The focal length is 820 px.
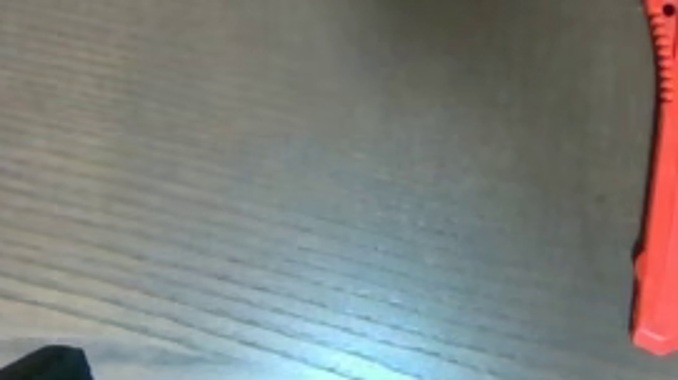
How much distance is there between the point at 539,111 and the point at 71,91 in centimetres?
18.1

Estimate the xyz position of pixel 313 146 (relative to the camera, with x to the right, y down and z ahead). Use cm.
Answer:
(-0.9, -1.7, 31.8)

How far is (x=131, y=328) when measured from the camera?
32.8 cm

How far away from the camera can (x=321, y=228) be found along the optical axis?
31.8cm

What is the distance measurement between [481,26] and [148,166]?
139mm

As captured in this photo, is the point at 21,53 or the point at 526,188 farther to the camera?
the point at 21,53

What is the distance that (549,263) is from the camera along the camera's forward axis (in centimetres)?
30.8

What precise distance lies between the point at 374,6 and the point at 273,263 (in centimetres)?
10.6

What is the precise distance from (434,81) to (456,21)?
0.99 inches

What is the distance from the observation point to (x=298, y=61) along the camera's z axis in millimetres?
318

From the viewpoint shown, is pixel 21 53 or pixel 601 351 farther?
pixel 21 53

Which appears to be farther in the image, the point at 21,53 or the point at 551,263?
the point at 21,53

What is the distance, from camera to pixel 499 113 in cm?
30.9

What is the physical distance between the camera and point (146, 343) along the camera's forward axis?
1.073 feet

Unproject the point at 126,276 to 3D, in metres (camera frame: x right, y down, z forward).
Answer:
(-0.078, 0.032, 0.328)

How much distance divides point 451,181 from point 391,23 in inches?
2.58

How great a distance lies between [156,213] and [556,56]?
0.165 m

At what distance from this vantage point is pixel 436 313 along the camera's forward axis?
0.314m

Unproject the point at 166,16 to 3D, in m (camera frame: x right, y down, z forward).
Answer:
(-0.066, -0.068, 0.324)

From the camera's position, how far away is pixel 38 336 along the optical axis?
1.090ft

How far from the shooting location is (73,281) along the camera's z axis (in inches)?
13.00
